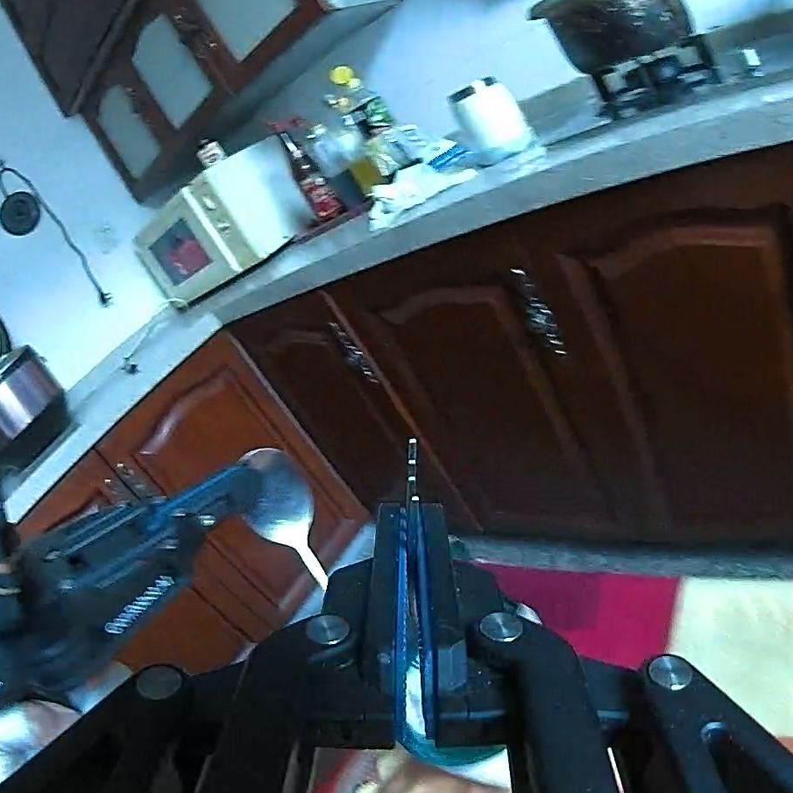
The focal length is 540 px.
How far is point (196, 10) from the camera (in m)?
0.984
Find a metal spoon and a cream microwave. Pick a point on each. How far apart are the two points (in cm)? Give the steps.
Metal spoon: pixel (281, 514), depth ≈ 26.9 cm
Cream microwave: pixel (242, 206), depth ≈ 127.2 cm
Offset across the image ≈ 61.1 cm
Depth offset = 127.2 - 26.9 = 100.3 cm
Total distance = √(offset across the image² + depth offset²) = √(61.1² + 100.3²) = 117.4 cm
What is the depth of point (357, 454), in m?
1.281
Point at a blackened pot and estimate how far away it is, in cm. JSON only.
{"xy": [621, 9], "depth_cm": 53.4}
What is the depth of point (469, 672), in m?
0.075
